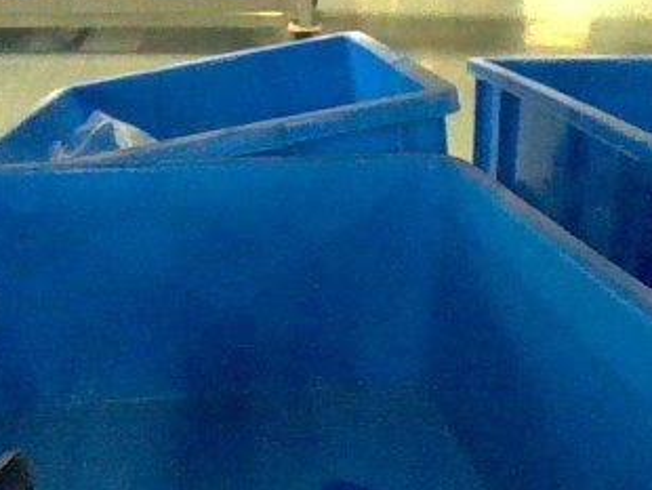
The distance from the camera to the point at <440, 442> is 0.491 m.
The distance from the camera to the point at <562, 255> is 0.360 m.
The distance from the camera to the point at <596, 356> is 0.329 m.
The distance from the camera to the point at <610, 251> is 0.623 m.
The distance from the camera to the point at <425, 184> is 0.527 m.
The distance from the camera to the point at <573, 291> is 0.348 m.
